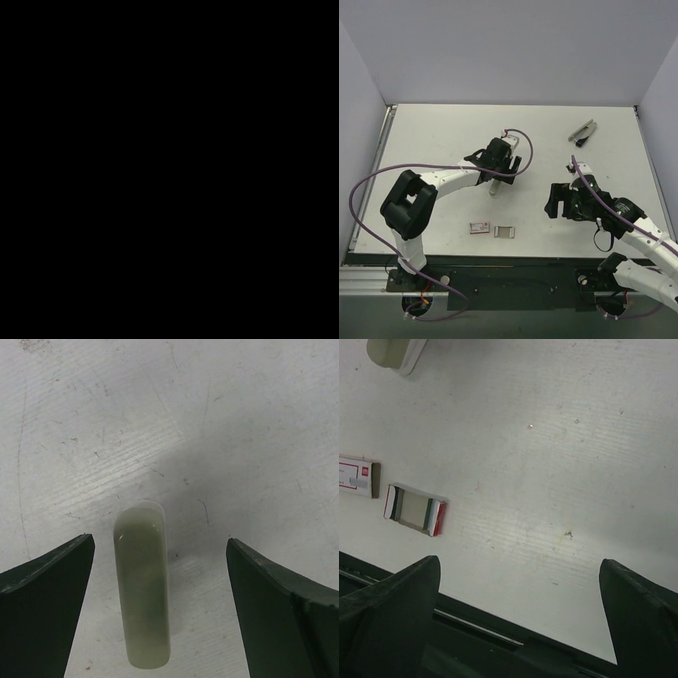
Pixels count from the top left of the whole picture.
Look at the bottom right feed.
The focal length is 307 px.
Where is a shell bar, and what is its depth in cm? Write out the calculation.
Pixel: (396, 351)
Opposite edges: (369, 357), (418, 357)
Apparent size = 418 − 369 = 49 px
Actual size ≈ 4.6 cm
Distance = focal length × actual size / apparent size = 307 × 4.6 / 49 = 28.8 cm
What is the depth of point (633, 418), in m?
0.25
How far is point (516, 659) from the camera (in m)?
0.32
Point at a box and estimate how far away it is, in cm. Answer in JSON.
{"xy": [351, 475], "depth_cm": 33.9}
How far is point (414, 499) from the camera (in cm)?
32.8
